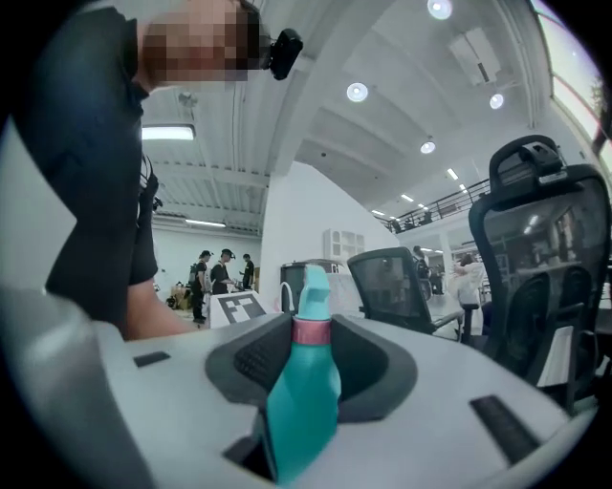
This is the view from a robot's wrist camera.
> Tell which is farther away: the spot at x=324, y=159 or the spot at x=372, y=178.
A. the spot at x=372, y=178 B. the spot at x=324, y=159
A
> Tell which is farther away: the spot at x=403, y=311 or the spot at x=403, y=166.
A. the spot at x=403, y=166 B. the spot at x=403, y=311
A
> Tell which is farther away: the spot at x=268, y=167 or the spot at x=246, y=251.
A. the spot at x=246, y=251 B. the spot at x=268, y=167
A
> How far from the camera would you say the spot at x=340, y=170 is?
A. 2.8 meters B. 0.9 meters C. 5.0 meters D. 1.6 meters
C
